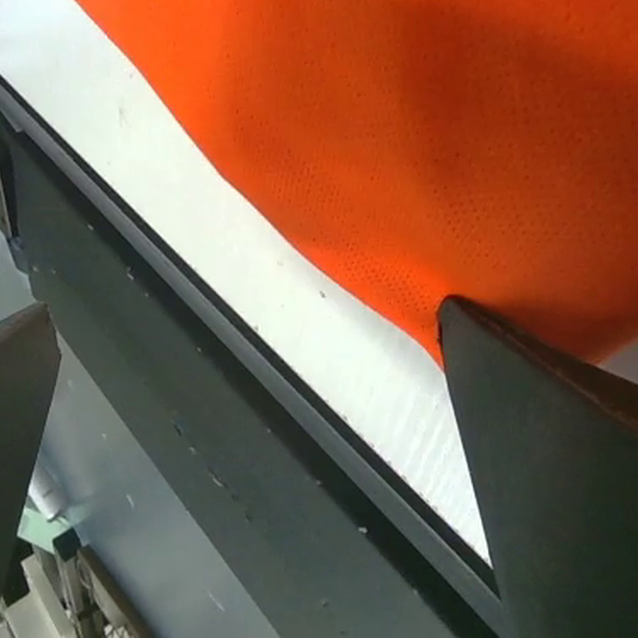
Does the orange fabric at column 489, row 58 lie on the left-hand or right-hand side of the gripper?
right

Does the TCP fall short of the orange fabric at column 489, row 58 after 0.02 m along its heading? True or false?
False.

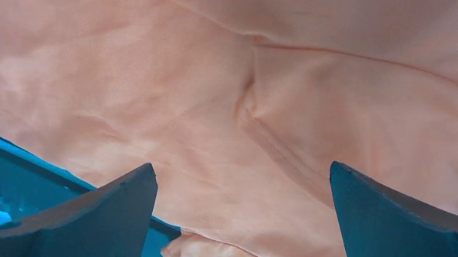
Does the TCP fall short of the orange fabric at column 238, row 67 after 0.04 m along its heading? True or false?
True.

